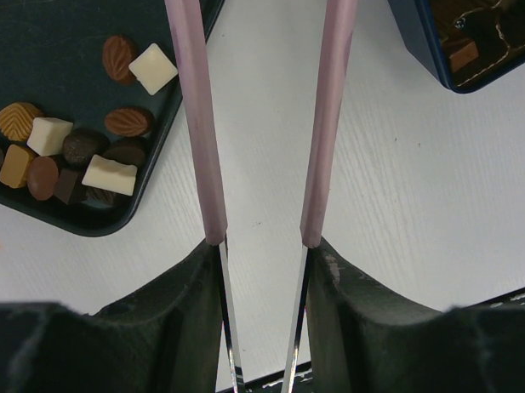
To reach the brown gridded insert from the image centre, should the gripper move away from or towards the image's right edge?
A. towards B. away from
A.

Working right-to-left across the frame, which of the white square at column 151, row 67 and the brown gridded insert gets handled last, the brown gridded insert or the white square?
A. the brown gridded insert B. the white square
B.

Which side should I shove the white square from, right or left, so it slides out of the frame across the more distant side edge?
A. right B. left
B.

